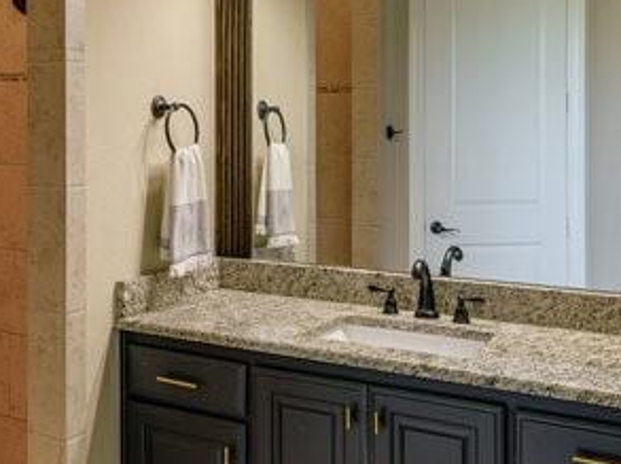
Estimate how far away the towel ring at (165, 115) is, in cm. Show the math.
Endpoints: (151, 100), (176, 151)
Actual size ≈ 17.1 cm
Apparent size = √((176 − 151)² + (151 − 100)²) = 57 px
Focal length ≈ 840 px
Distance = focal length × actual size ÷ apparent size = 840 × 17.1 ÷ 57 = 252.0 cm
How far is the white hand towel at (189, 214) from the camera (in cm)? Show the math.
Endpoints: (187, 146), (187, 267)
Actual size ≈ 36.1 cm
Apparent size = 267 − 146 = 121 px
Distance = focal length × actual size ÷ apparent size = 840 × 36.1 ÷ 121 = 250.6 cm
